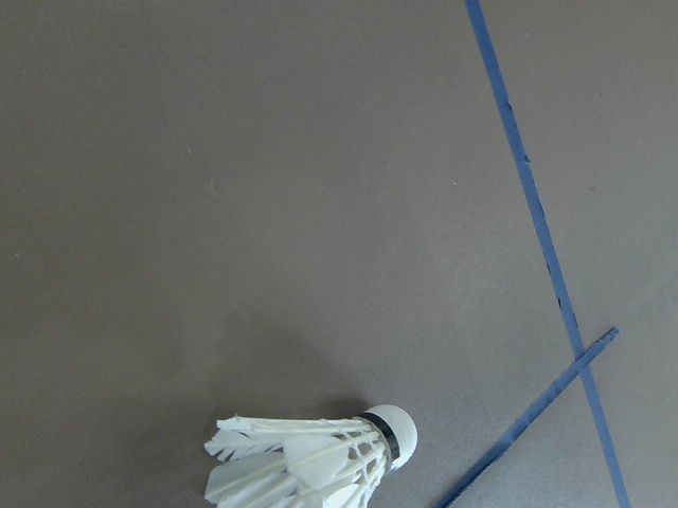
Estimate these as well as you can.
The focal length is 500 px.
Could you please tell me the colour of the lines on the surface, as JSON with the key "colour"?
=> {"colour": "blue"}
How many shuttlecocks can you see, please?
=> Just one shuttlecock.
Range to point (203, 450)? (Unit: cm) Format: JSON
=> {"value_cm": 19.5}
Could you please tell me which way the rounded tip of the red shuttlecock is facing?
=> The shuttlecock is actually white, not red, and its rounded tip faces towards the right.
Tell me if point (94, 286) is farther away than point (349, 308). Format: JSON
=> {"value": false}
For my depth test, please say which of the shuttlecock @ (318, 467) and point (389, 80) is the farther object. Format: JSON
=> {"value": "point (389, 80)"}
